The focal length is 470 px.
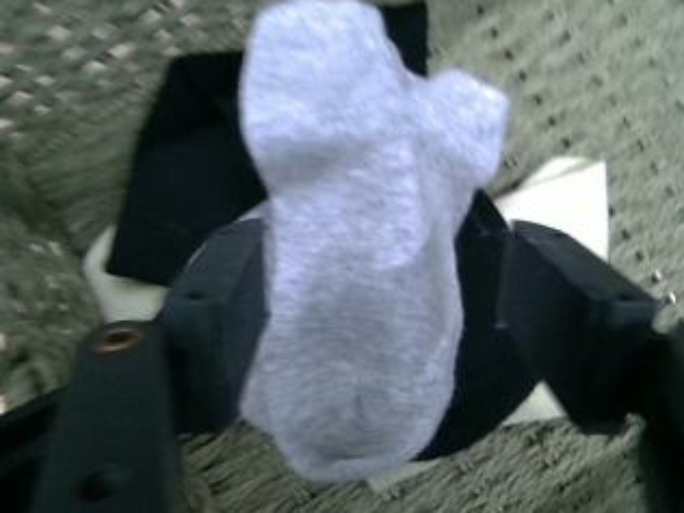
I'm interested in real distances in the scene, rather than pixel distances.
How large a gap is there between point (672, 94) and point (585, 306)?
0.161 meters

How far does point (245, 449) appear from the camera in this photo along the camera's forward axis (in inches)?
6.76

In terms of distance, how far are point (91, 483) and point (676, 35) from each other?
0.240 meters

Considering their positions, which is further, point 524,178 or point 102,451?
point 524,178

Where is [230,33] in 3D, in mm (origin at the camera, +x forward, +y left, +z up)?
(179, 42, 85)

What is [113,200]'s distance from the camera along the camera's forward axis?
179 mm

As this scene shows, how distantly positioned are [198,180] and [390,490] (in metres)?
0.128

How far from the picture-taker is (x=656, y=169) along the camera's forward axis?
181mm

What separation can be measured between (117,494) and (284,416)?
0.245 feet

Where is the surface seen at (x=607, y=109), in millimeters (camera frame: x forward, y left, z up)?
(182, -105, 58)

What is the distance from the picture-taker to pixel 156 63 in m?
0.172

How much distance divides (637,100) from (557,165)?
0.047 meters

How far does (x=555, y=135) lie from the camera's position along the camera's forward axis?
181 mm

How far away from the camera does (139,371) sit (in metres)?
0.066

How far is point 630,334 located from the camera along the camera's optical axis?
0.236ft

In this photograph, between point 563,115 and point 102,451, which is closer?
point 102,451

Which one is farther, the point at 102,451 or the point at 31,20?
the point at 31,20

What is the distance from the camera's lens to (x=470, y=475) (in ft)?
0.560

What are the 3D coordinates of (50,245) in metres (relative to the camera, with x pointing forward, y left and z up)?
(0.160, 0.098, 0.004)

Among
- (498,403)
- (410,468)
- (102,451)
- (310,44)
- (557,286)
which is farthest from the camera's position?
(410,468)

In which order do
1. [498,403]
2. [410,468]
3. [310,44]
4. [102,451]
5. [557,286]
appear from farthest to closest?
[410,468]
[498,403]
[310,44]
[557,286]
[102,451]

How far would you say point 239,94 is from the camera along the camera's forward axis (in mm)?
150

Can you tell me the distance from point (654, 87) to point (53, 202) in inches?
9.36
